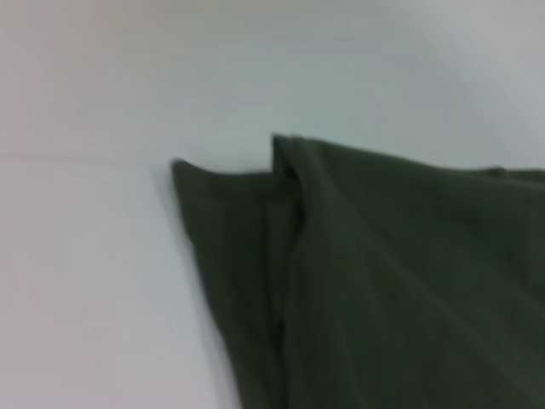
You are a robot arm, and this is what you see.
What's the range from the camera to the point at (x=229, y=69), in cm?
Roughly 45.0 cm.
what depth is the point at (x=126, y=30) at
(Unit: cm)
Maybe 45.6 cm.
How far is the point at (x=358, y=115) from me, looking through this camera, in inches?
The point at (x=358, y=115) sits about 17.5 in away.
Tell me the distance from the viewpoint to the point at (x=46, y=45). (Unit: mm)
It's about 407 mm away.
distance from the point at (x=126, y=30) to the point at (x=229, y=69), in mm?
Just about 97 mm.
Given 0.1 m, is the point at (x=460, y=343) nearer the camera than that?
Nope.
